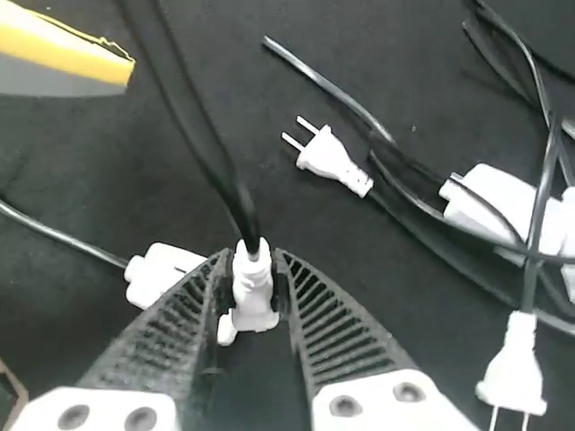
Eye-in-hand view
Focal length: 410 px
sensor-to-point (145, 176) distance (mm) ... 220
point (68, 401) distance from lens (mm) ... 73
point (101, 366) depth (mm) ... 83
point (101, 284) depth estimate (mm) ... 197
